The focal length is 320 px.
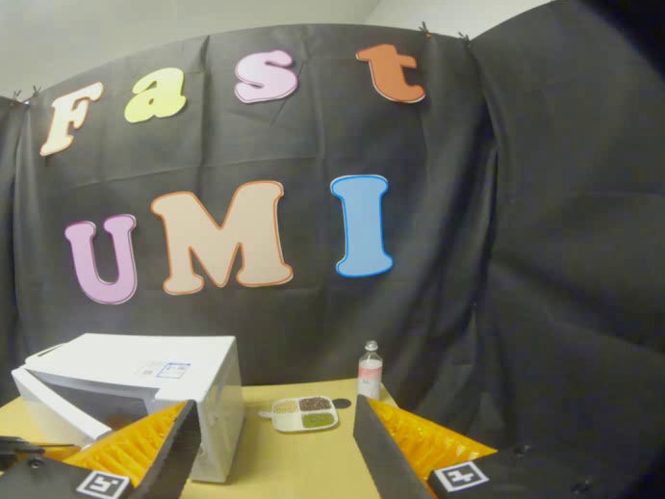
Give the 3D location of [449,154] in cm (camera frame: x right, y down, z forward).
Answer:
(35.5, -31.4, 82.9)

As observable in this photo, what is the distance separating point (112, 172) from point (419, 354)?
114.7cm

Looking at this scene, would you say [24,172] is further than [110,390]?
Yes

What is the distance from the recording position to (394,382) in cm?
88.8

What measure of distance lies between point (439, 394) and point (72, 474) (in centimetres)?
106.1

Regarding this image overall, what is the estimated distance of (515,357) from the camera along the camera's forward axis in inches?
28.14

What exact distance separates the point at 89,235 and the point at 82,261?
10.0cm

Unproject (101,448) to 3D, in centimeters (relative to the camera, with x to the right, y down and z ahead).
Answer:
(-8.3, 8.6, 6.8)

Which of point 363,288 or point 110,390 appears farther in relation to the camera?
point 363,288

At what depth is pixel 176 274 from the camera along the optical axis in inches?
30.96

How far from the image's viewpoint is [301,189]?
0.82 m

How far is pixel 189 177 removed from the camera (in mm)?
781

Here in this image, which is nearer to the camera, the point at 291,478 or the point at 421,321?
the point at 291,478

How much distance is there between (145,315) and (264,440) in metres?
0.54

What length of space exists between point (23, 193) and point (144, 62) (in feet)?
2.35

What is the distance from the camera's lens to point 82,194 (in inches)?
29.05

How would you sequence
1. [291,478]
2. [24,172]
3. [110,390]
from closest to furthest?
[110,390] < [291,478] < [24,172]

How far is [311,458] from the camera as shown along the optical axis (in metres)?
0.50

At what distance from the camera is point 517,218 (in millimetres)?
760

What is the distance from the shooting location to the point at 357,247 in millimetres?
846

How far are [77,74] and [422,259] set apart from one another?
1.50 m

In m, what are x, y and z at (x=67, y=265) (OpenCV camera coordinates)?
(-0.845, 0.041, 0.733)

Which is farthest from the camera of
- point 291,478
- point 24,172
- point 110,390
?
point 24,172
